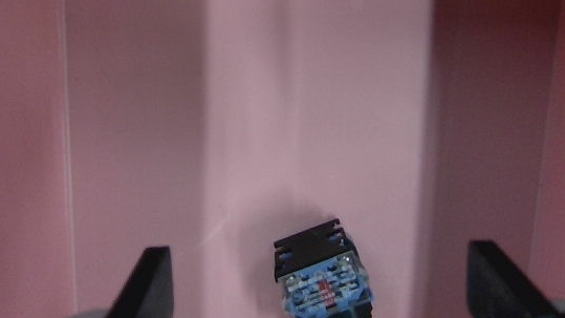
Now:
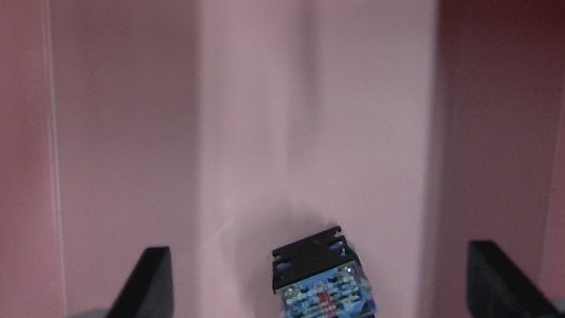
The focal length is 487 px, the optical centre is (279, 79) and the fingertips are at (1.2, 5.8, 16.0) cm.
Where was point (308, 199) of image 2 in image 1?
[308, 193]
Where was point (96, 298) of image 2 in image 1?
[101, 295]
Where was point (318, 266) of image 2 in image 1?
[317, 255]
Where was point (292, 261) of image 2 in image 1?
[293, 252]
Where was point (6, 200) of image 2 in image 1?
[24, 195]
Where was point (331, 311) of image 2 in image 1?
[330, 298]
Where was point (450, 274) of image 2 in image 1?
[443, 266]
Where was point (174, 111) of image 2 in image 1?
[181, 111]
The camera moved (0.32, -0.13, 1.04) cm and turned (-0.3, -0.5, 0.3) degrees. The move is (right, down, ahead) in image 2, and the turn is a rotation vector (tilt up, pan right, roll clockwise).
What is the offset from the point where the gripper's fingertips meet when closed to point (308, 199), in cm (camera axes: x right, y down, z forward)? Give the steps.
In image 1: (308, 193)
Lens distortion: small
Corrected for the turn = (308, 193) rotated by (0.3, 0.5, -0.3) degrees = (313, 190)
Parallax in y = 190 - 199 = -9 px, too small to triangulate
Depth ~ 21.0 cm
Right of the camera = (x - centre x) * depth / focal length = (308 - 279) * 21.0 / 487 = 1.3 cm
Down from the camera = (y - centre y) * depth / focal length = (199 - 79) * 21.0 / 487 = 5.2 cm
Offset = (right, down, depth) - fingertips = (1.3, 5.2, 21.0) - (1.2, 5.8, 16.0) = (0.1, -0.6, 5.0) cm
Between the fingers? no
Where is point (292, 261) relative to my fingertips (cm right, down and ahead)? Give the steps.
In image 1: (293, 252)
Lens distortion: small
Corrected for the turn = (293, 252) rotated by (0.3, 0.5, -0.3) degrees = (298, 249)
Parallax in y = 249 - 261 = -12 px
Pixels from centre = 249 - 79 = 170 px
Depth = (focal length * move down - pixels from centre * move ahead) / parallax = (487 * (-0.13) - 170 * 1.04) / (-12) = (-63.31 - 176.8) / (-12) = -240.11 / (-12) = 20.0 cm
Right of the camera = (x - centre x) * depth / focal length = (292 - 279) * 20.0 / 487 = 0.5 cm
Down from the camera = (y - centre y) * depth / focal length = (261 - 79) * 20.0 / 487 = 7.5 cm
Offset = (right, down, depth) - fingertips = (0.5, 7.5, 20.0) - (1.2, 5.8, 16.0) = (-0.7, 1.7, 4.0) cm
Between the fingers? no
